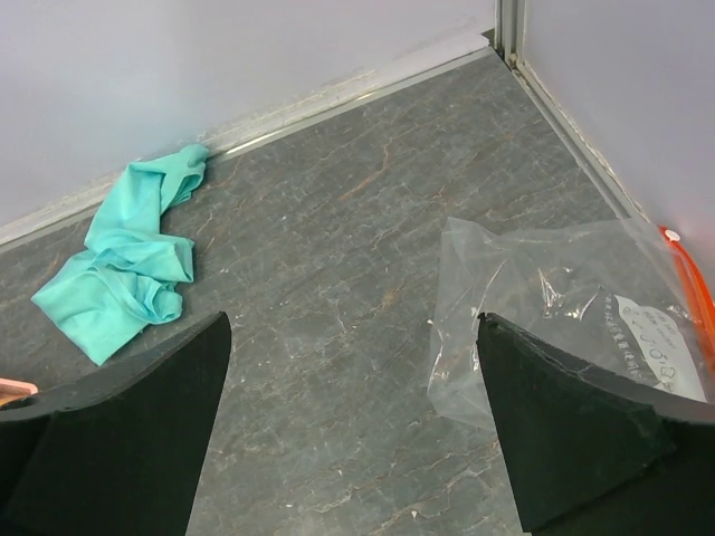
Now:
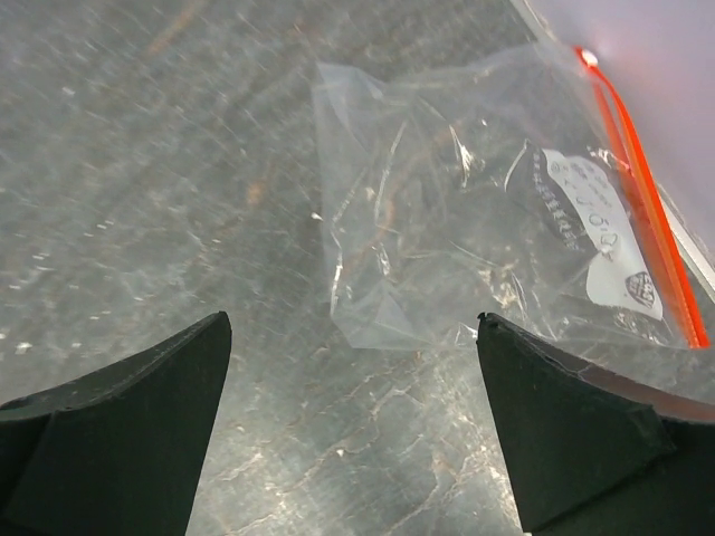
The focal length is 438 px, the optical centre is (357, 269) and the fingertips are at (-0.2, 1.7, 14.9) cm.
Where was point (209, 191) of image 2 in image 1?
[357, 292]
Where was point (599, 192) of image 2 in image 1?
[665, 336]
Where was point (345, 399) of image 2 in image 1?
[427, 468]
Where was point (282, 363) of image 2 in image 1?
[382, 427]
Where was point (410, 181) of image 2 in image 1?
[507, 308]
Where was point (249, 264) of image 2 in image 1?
[374, 347]
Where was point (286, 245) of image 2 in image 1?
[404, 338]
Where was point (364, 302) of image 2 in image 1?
[454, 385]
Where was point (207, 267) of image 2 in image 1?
[343, 344]
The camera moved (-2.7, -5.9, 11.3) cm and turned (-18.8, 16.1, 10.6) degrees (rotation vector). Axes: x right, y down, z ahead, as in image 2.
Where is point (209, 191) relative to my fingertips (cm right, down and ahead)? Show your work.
Match in image 1: (357, 292)
Lens distortion: small
Without the rotation = (357, 292) rotated by (18.8, -16.1, -10.6) degrees = (218, 155)
Disparity in y = 155 - 191 = -36 px
Pixels from centre = 155 - 269 = -114 px
Depth = (focal length * move down - pixels from centre * move ahead) / disparity = (438 * (-5.9) - (-114) * 11.3) / (-36) = (-2584.2 - (-1288.2)) / (-36) = -1296 / (-36) = 36.0 cm
Right of the camera = (x - centre x) * depth / focal length = (209 - 357) * 36.0 / 438 = -12.2 cm
Down from the camera = (y - centre y) * depth / focal length = (191 - 269) * 36.0 / 438 = -6.4 cm
From the fingertips = (right, down, depth) - fingertips = (-12.2, -6.4, 36.0) - (-0.2, 1.7, 14.9) = (-12.0, -8.1, 21.1) cm
If I closed now, would that point be between the fingertips? no
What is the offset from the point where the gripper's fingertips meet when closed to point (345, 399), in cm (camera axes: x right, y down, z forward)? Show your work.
Match in image 1: (427, 468)
Lens distortion: small
Without the rotation = (427, 468) rotated by (18.8, -16.1, -10.6) degrees = (322, 307)
Disparity in y = 307 - 399 = -92 px
Pixels from centre = 307 - 269 = 38 px
Depth = (focal length * move down - pixels from centre * move ahead) / disparity = (438 * (-5.9) - 38 * 11.3) / (-92) = (-2584.2 - 429.4) / (-92) = -3013.6 / (-92) = 32.8 cm
Right of the camera = (x - centre x) * depth / focal length = (345 - 357) * 32.8 / 438 = -0.9 cm
Down from the camera = (y - centre y) * depth / focal length = (399 - 269) * 32.8 / 438 = 9.7 cm
From the fingertips = (right, down, depth) - fingertips = (-0.9, 9.7, 32.8) - (-0.2, 1.7, 14.9) = (-0.7, 8.0, 17.9) cm
If I closed now, would that point be between the fingertips? no
